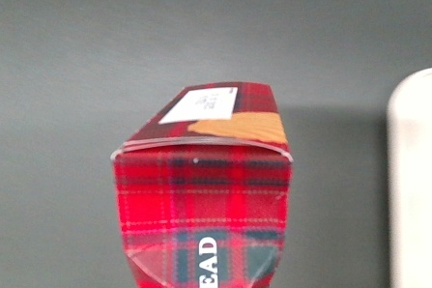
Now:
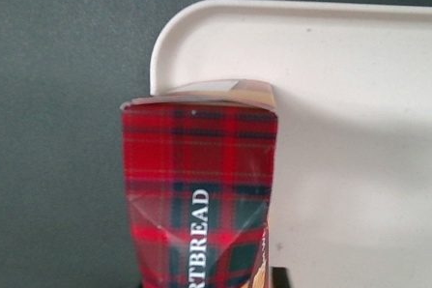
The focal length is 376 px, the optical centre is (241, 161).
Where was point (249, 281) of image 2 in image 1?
moved
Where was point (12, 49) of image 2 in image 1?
[297, 109]
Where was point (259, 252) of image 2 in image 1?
moved
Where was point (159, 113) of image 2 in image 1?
moved
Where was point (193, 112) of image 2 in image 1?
moved
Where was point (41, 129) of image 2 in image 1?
[314, 154]
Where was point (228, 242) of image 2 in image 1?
moved
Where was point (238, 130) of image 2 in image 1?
moved
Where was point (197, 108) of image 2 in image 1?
moved
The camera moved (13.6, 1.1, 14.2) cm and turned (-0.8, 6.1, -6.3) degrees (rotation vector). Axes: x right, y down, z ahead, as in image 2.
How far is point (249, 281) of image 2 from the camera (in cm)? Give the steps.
Match in image 1: it moved, so can't triangulate
Estimated depth: about 11.7 cm
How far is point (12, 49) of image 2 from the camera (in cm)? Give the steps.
Match in image 1: (297, 109)
Lens distortion: small
Without the rotation = (297, 109) rotated by (0.8, -6.1, 6.3) degrees = (262, 108)
Disparity in x = 262 - 12 = 250 px
Pixels from centre = 262 - 241 = 21 px
Depth = (focal length * move right - pixels from centre * move ahead) / disparity = (376 * 13.6 - 21 * 14.2) / 250 = (5113.6 - 298.2) / 250 = 4815.4 / 250 = 19.3 cm
